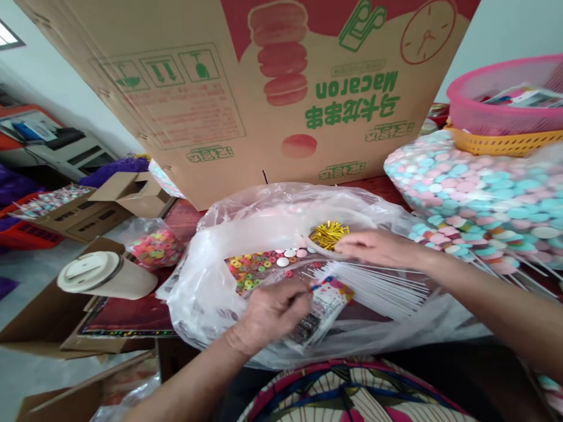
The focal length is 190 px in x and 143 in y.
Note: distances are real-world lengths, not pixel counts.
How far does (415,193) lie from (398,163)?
119mm

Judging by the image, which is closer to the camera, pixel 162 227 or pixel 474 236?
pixel 474 236

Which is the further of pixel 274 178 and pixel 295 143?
pixel 274 178

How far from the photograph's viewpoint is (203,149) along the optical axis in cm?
44.9

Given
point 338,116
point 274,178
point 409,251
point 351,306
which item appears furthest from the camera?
point 274,178

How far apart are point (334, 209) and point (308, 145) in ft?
0.77

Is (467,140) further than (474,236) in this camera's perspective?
Yes

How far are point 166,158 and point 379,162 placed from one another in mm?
611

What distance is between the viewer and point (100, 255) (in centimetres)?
33.2

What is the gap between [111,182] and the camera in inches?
57.16

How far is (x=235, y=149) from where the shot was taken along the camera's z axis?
464mm

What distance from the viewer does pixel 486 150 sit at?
0.40 metres

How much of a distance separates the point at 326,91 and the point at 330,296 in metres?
0.55

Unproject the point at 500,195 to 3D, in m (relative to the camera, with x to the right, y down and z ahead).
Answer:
(0.408, -0.039, 0.340)

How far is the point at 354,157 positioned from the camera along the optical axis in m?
0.56

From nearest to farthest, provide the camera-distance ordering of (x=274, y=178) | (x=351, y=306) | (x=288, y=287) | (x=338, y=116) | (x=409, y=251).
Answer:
1. (x=409, y=251)
2. (x=288, y=287)
3. (x=351, y=306)
4. (x=338, y=116)
5. (x=274, y=178)

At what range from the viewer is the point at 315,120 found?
44.5 cm

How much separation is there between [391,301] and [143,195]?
1.57m

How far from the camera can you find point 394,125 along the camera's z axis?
19.76 inches

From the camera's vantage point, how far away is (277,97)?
389 mm

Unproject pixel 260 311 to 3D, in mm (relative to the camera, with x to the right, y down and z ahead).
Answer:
(-25, 161, 223)

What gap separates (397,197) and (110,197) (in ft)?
5.72

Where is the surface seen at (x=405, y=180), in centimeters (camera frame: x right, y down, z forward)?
(31.9, -10.3, 47.7)
